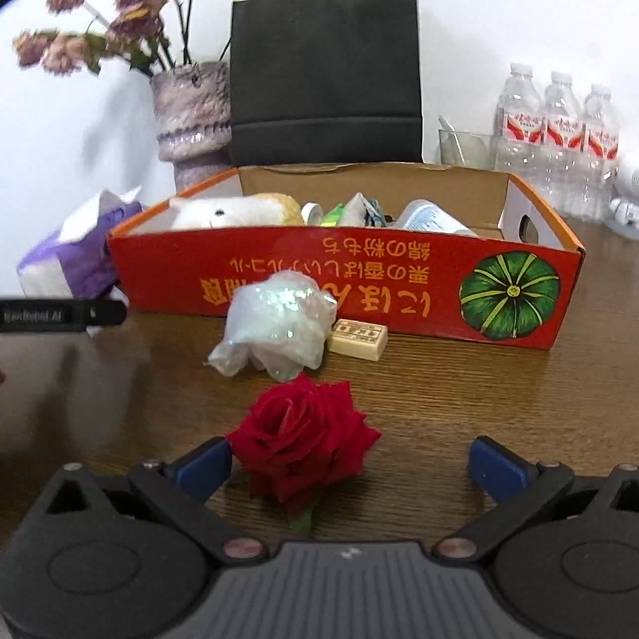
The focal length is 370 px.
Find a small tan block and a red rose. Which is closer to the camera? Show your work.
Small tan block: at (357, 337), depth ≈ 20.7 cm
Red rose: at (301, 443), depth ≈ 12.6 cm
Comparison: 12.6 < 20.7
Answer: red rose
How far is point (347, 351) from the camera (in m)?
0.209
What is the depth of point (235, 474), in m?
0.150
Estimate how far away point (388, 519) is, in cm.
13.4
